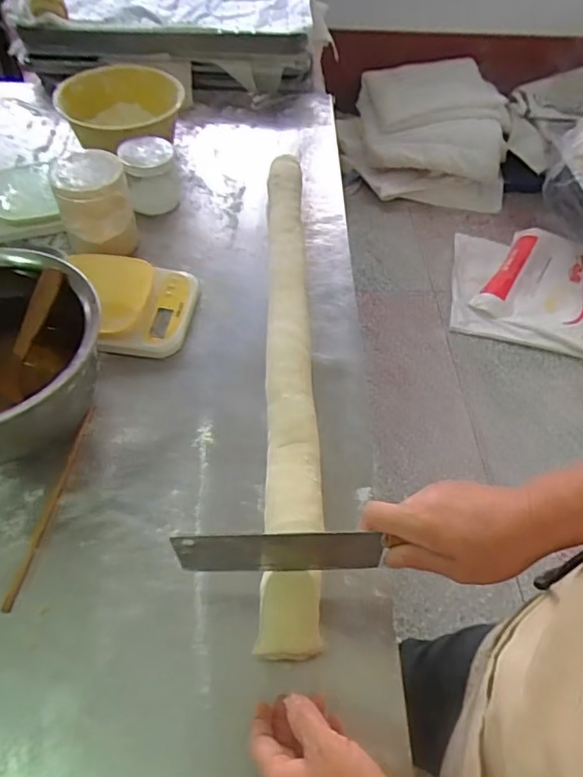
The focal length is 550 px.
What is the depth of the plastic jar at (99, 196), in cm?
79.5
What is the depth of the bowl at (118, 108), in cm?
94.0
